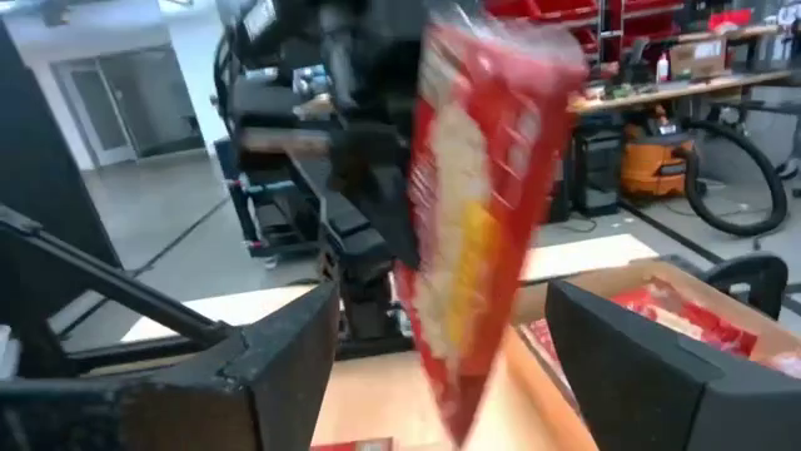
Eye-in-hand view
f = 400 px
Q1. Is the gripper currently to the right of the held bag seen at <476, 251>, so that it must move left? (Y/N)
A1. N

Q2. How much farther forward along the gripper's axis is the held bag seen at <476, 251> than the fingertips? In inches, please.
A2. 1.7 inches

